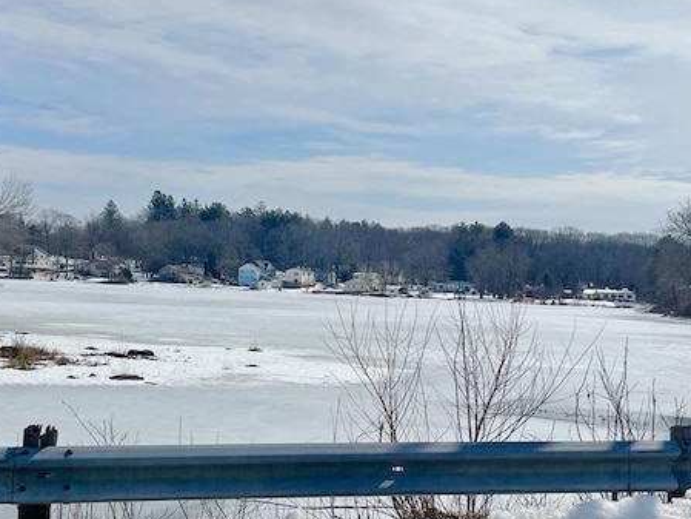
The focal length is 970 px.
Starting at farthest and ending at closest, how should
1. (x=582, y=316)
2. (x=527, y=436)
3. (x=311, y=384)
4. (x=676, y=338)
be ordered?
(x=582, y=316) > (x=676, y=338) > (x=311, y=384) > (x=527, y=436)

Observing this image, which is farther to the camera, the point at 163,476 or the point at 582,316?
the point at 582,316

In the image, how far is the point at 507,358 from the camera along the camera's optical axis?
825cm

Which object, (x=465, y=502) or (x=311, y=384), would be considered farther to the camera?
(x=311, y=384)

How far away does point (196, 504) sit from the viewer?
8.85m

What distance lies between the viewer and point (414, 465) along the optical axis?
5.17m

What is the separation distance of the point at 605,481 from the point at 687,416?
13.0 m

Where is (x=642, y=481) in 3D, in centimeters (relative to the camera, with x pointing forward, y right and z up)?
(544, 165, -123)

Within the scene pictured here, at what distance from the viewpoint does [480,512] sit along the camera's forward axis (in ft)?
21.5

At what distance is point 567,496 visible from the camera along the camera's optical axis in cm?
895

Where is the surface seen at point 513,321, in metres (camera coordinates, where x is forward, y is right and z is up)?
(8.73, 1.50, -0.55)

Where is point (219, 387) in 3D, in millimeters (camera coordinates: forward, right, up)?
(20559, -2674, -2705)

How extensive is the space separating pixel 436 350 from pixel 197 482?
87.6 feet

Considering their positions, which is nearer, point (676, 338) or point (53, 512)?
point (53, 512)

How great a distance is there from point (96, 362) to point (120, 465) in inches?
811

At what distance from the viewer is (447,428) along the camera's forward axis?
13801mm

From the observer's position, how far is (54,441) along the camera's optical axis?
5037mm

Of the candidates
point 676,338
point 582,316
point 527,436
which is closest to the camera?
point 527,436

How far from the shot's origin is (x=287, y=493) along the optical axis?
16.5 feet

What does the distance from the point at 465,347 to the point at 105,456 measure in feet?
13.4

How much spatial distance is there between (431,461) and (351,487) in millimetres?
451

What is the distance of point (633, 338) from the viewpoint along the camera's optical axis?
4251cm

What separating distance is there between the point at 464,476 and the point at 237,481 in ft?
3.97
